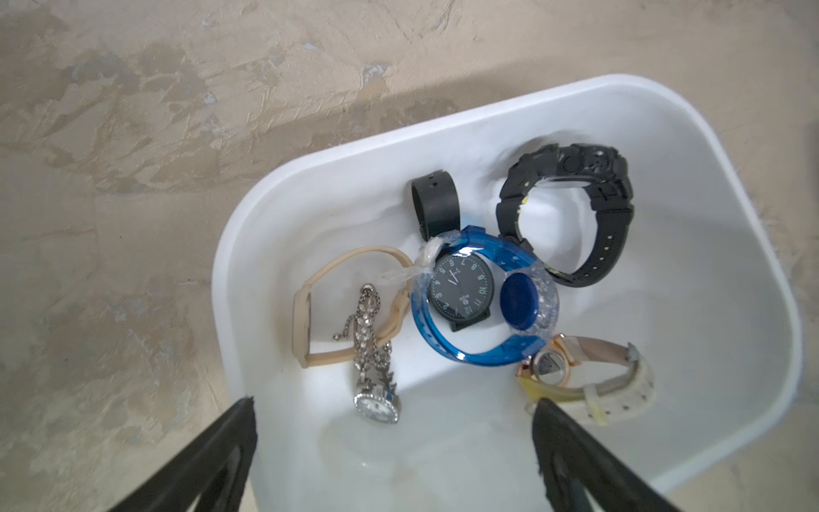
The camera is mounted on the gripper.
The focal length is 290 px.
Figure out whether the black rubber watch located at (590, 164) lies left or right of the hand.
Right.

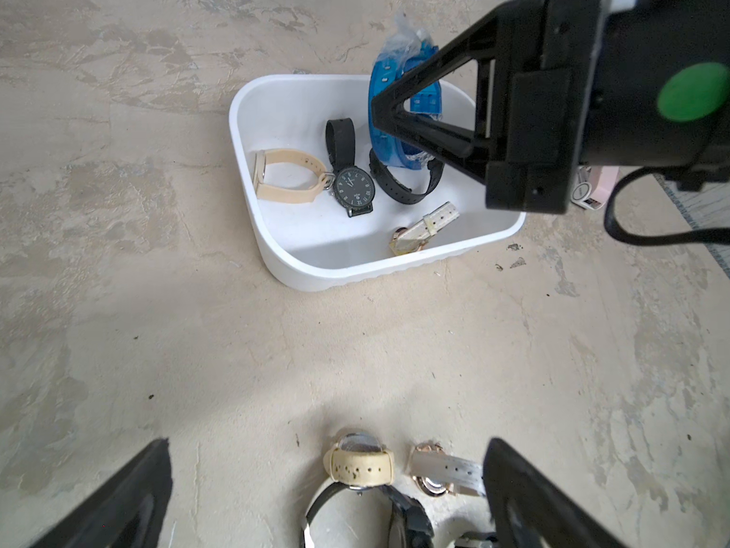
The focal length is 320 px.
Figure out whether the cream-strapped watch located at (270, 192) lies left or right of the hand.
Left.

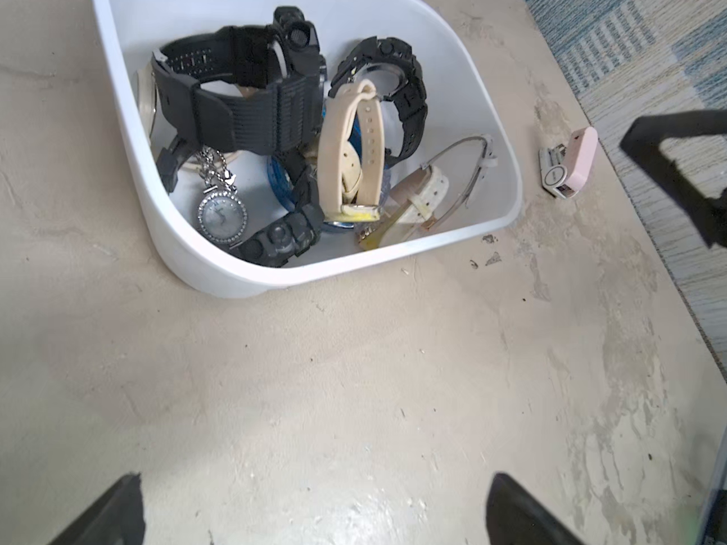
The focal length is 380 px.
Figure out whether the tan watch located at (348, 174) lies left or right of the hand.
Right.

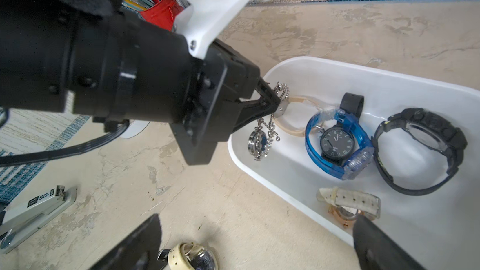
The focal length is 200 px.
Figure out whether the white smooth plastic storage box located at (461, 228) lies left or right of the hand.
Right.

